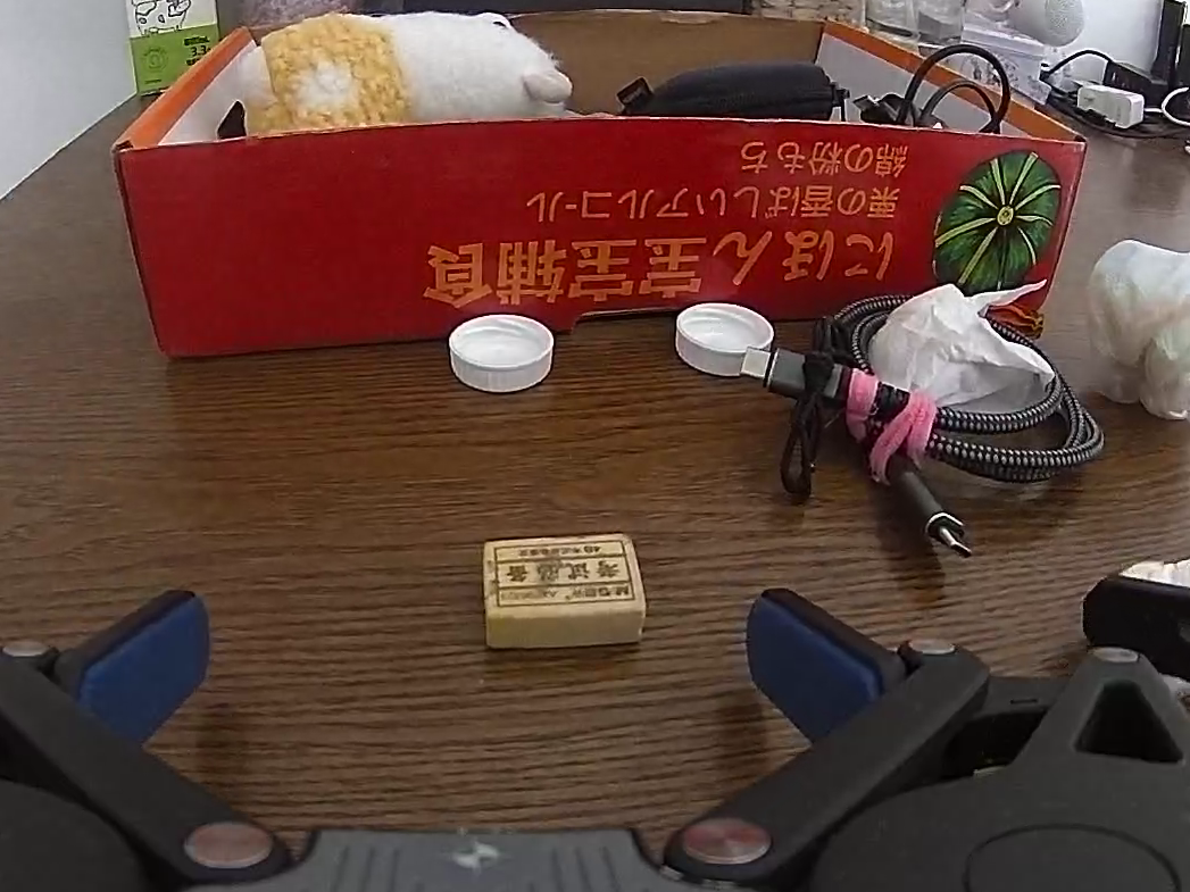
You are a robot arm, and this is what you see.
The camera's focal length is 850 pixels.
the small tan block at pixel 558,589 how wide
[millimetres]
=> The real width of the small tan block at pixel 558,589 is roughly 31 mm.
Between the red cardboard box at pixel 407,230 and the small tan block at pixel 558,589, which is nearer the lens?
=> Of the small tan block at pixel 558,589 and the red cardboard box at pixel 407,230, the camera is closer to the small tan block.
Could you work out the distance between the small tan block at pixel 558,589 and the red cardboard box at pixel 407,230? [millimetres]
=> Going straight from the small tan block at pixel 558,589 to the red cardboard box at pixel 407,230 covers 120 mm.
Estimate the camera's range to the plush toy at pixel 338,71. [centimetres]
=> The depth of the plush toy at pixel 338,71 is 27.2 cm.
